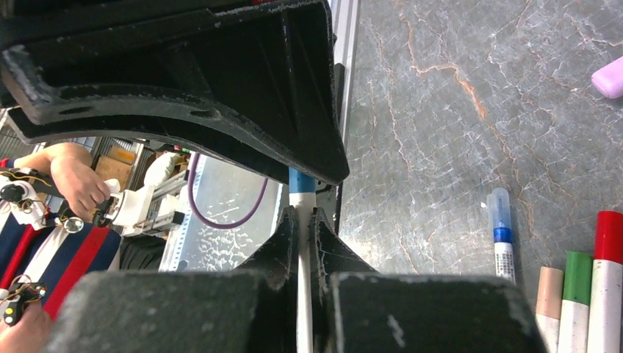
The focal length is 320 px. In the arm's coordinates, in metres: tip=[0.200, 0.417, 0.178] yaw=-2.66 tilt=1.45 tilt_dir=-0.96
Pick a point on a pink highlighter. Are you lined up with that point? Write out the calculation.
Pink highlighter: at (606, 77)
Going straight down, the gripper lands at: (458, 271)
Error right in the picture ≈ 0.131 m
Error up in the picture ≈ 0.101 m
Picture right, in the arm's axes = (cos(yaw), sin(yaw)) = (cos(-2.66), sin(-2.66)) = (-0.886, -0.463)
Picture up, in the arm's axes = (-sin(yaw), cos(yaw)) = (0.463, -0.886)
Move = error right × picture right + error up × picture up = 0.131 × (-0.886, -0.463) + 0.101 × (0.463, -0.886) = (-0.069, -0.150) m
Target = tip + move = (0.200, 0.417) + (-0.069, -0.150) = (0.131, 0.267) m
Distance to move = √((-0.069)² + (-0.150)²) = 0.165 m
Lined up (within 0.02 m)? 0.165 ≥ 0.02, so no
